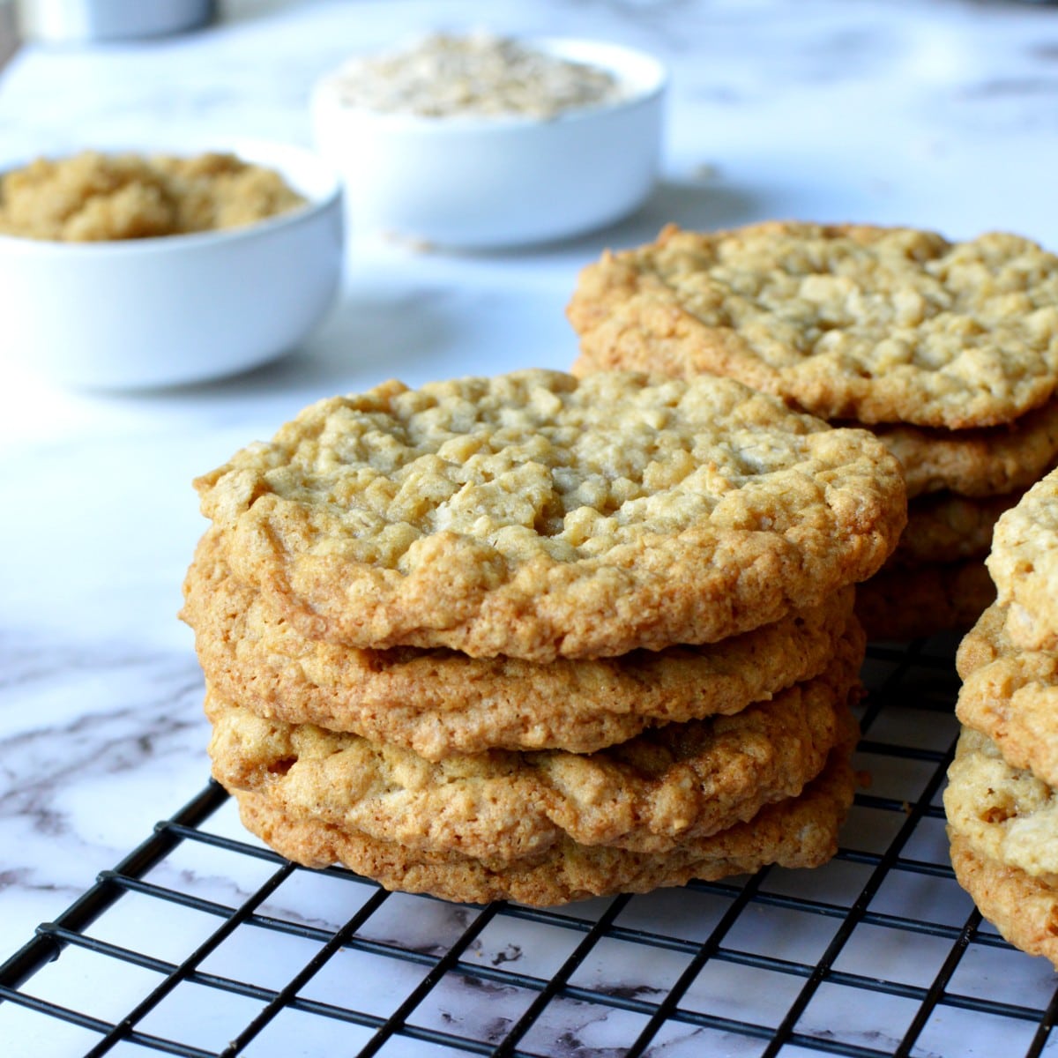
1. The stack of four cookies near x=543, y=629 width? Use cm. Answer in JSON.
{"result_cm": 8}
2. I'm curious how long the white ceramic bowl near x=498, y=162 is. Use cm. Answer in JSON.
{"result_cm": 7}
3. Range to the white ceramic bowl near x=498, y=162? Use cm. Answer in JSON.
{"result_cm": 54}
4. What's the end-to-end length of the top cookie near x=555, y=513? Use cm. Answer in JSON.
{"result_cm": 9}
